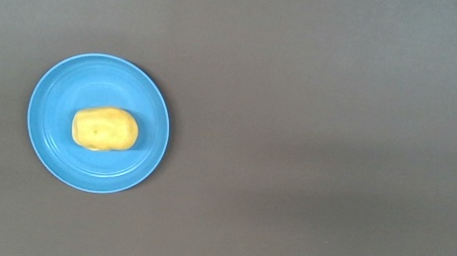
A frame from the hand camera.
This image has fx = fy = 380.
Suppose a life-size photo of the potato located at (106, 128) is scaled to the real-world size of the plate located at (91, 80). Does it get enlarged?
yes
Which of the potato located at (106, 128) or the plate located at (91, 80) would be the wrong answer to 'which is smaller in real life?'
the plate
